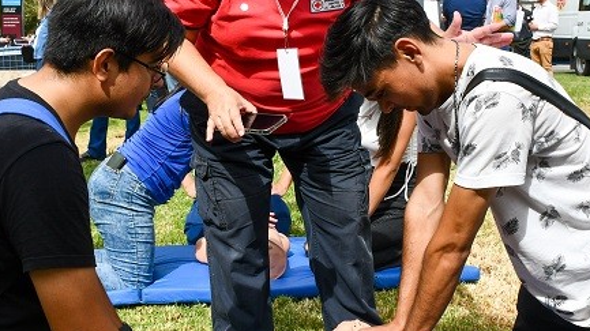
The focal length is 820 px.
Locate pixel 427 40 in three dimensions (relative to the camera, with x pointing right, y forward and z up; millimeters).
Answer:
(360, 2222, 342)

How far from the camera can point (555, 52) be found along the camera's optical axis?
20.0m

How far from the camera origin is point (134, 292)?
13.7 feet

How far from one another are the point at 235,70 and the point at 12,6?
24.6 m

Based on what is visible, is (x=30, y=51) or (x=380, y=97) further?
(x=30, y=51)

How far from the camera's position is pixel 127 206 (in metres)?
4.05

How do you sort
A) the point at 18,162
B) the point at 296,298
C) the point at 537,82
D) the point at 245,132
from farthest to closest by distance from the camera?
the point at 296,298 > the point at 245,132 > the point at 537,82 > the point at 18,162

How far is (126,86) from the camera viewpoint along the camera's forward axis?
1857 mm

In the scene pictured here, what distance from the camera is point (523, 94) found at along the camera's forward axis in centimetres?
211

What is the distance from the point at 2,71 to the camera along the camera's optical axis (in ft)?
65.7

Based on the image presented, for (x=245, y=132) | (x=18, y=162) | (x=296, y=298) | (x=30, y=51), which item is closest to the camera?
(x=18, y=162)

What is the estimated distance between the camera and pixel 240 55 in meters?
2.79

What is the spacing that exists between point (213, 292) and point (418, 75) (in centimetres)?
121

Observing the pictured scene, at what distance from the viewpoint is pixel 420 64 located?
2198mm

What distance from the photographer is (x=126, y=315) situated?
13.3 feet

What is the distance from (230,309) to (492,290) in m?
1.93

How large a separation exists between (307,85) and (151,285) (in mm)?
1878

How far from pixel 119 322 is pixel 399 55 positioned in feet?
3.21

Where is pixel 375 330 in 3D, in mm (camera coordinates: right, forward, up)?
(237, 2448, -485)

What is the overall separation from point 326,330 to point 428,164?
0.81 meters

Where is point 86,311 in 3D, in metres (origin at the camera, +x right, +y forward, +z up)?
(-0.42, 1.69, -0.29)

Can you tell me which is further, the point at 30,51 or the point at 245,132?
the point at 30,51

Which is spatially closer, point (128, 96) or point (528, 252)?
point (128, 96)
